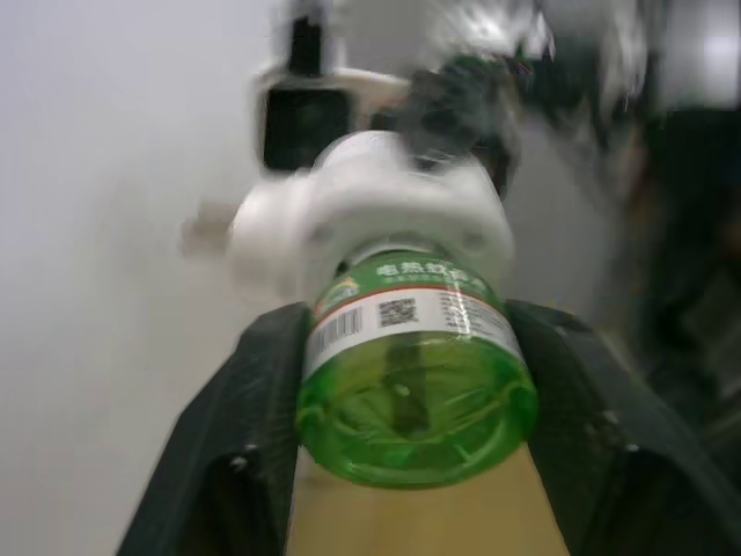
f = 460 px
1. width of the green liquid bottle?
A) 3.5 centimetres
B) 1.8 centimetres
A)
